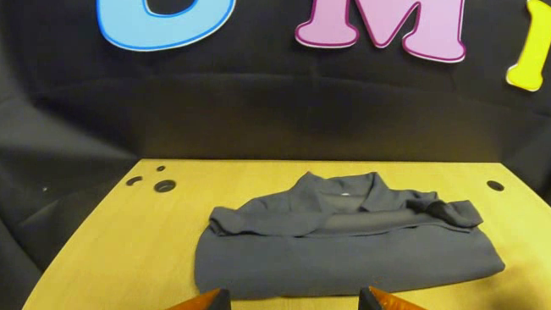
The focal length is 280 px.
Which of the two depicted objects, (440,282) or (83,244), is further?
(83,244)

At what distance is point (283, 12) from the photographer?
0.430 metres

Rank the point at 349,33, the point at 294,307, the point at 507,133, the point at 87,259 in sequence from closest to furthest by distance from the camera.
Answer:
1. the point at 294,307
2. the point at 87,259
3. the point at 349,33
4. the point at 507,133

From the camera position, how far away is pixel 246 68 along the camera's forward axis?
511 millimetres

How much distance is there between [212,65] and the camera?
1.657ft

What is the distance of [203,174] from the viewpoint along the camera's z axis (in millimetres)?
641

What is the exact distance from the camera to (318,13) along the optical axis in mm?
426

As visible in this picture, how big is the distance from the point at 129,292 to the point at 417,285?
0.423m

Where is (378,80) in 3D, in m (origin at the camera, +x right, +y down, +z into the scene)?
(0.209, -0.177, 0.513)

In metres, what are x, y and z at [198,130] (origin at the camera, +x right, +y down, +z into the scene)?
(-0.182, -0.066, 0.622)

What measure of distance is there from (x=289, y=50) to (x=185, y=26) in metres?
0.203

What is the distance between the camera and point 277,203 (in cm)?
52.2

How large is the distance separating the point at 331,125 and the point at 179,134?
1.179 feet

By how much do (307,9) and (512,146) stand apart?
2.298ft

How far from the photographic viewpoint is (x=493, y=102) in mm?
493

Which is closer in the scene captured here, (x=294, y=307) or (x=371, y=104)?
(x=294, y=307)

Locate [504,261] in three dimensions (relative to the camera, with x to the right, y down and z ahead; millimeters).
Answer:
(415, 211, 325)

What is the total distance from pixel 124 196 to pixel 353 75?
582 mm

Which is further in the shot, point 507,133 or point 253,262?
point 507,133

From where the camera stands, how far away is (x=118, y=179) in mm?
679

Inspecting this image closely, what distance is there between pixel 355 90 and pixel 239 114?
0.839ft

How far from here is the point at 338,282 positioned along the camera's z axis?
1.065ft

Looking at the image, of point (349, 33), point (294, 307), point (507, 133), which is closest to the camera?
point (294, 307)
